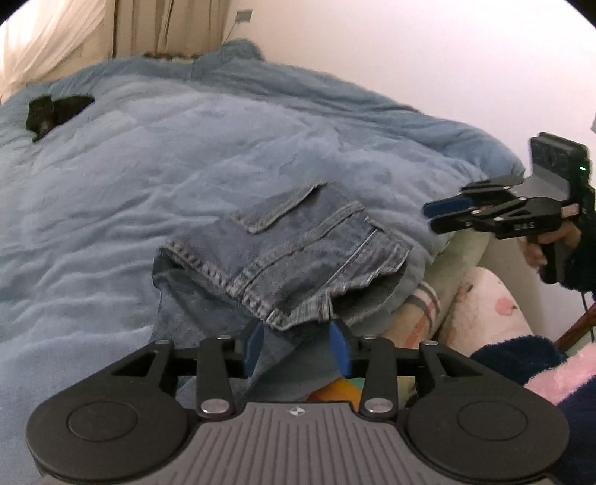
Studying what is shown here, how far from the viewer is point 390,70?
90.8cm

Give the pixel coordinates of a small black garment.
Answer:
(56, 112)

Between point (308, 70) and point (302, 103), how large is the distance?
290 mm

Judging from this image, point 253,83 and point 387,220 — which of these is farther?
point 253,83

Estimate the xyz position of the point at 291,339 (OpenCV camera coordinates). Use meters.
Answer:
(-0.006, 0.059, 0.196)

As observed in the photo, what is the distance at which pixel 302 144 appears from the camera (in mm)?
453

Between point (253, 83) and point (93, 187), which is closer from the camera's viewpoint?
point (93, 187)

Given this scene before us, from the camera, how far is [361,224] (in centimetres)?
27.2

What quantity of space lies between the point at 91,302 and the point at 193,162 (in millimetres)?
277

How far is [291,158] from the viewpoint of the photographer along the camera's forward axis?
422 mm

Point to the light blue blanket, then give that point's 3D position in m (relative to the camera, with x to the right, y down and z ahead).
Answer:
(149, 179), at (-0.230, -0.120, 0.367)

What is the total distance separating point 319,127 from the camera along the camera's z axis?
551 millimetres

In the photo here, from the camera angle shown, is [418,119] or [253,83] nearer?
[418,119]

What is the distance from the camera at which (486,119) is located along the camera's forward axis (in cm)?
74.5

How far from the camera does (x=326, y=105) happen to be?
3.077 feet

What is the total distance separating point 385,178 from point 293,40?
1.247 metres

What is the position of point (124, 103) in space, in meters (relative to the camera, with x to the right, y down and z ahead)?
(-0.557, -0.492, 0.650)

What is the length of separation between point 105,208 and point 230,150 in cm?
22.5

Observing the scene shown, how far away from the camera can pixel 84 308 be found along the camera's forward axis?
20.5 centimetres
